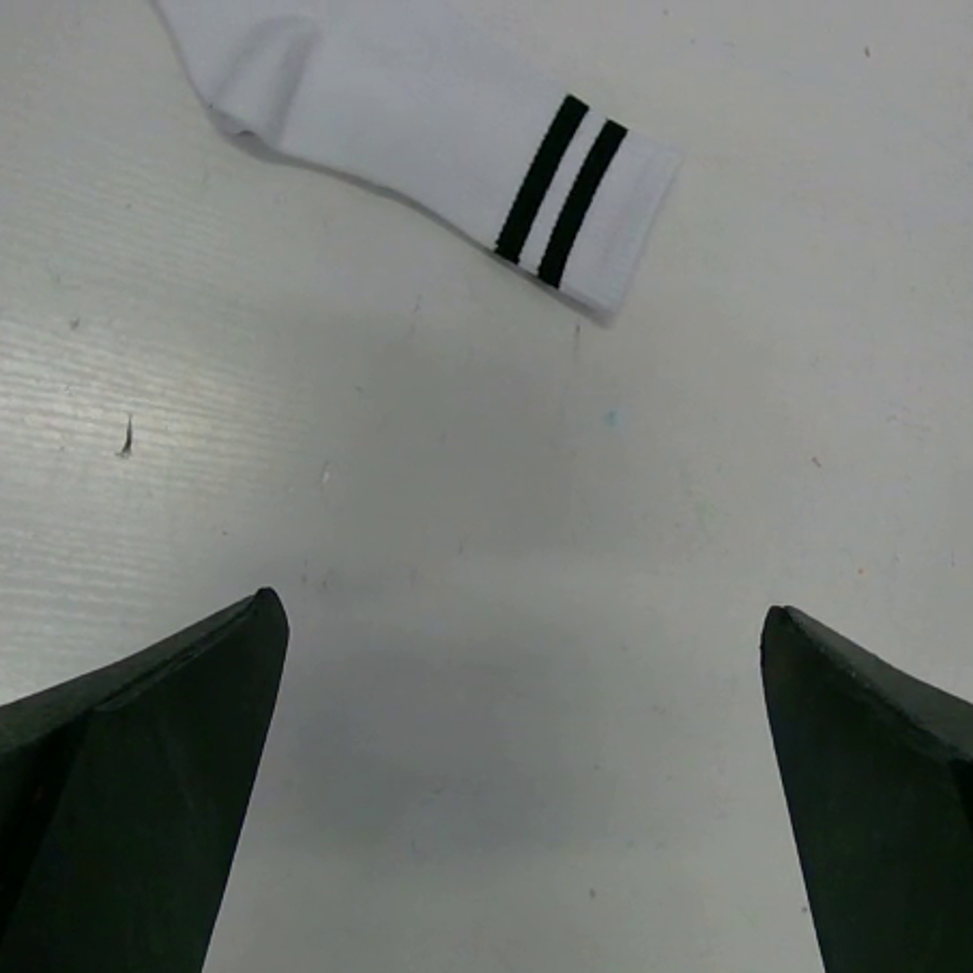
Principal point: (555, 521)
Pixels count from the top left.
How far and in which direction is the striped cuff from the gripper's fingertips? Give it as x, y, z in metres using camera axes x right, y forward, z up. [0.021, 0.173, 0.146]
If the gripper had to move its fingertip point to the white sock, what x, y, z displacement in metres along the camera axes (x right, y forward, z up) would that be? [-0.051, 0.146, 0.168]
